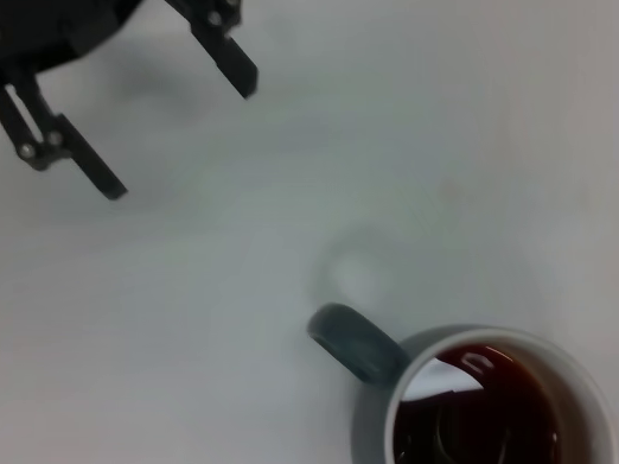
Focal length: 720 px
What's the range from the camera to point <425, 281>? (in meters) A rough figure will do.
0.34
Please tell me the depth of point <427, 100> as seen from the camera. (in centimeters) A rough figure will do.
36
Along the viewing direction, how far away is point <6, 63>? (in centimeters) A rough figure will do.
26
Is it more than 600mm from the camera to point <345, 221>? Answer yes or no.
No
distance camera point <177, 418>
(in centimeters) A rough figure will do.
32
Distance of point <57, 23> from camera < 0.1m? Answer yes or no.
No
